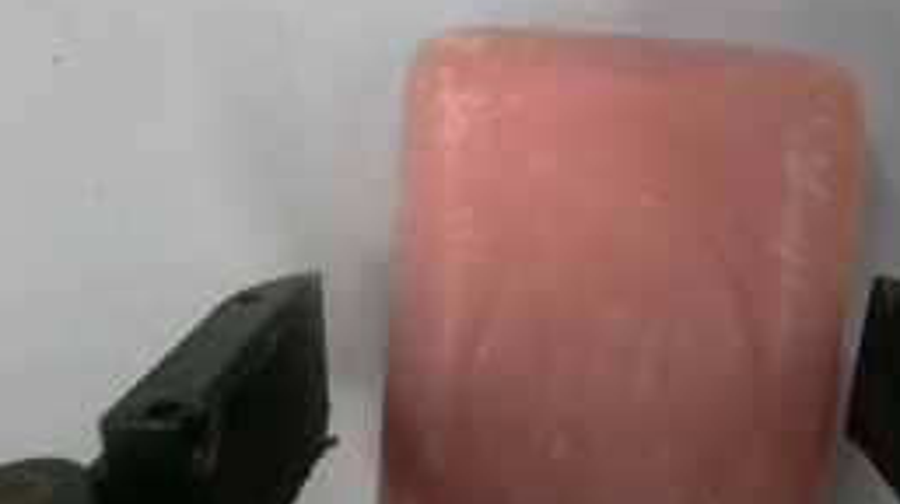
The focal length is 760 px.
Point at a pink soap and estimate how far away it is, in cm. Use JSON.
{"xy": [621, 355], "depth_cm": 8.5}
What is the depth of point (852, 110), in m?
0.085
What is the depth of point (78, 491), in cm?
6.1
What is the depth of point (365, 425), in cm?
11.8
